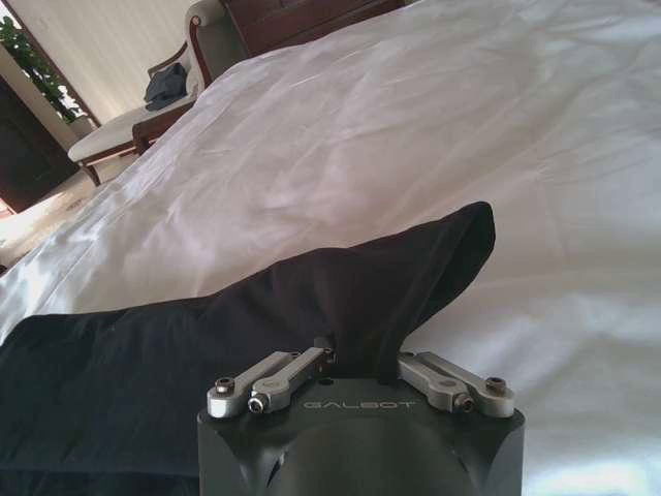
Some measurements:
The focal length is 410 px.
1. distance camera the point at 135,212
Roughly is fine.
0.69 metres or so.
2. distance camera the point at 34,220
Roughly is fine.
3.71 metres or so.
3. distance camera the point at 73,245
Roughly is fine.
0.70 metres or so.
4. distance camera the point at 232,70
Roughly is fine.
1.45 metres or so.
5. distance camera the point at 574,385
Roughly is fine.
0.23 metres or so.
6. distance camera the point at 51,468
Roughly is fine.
0.30 metres or so.
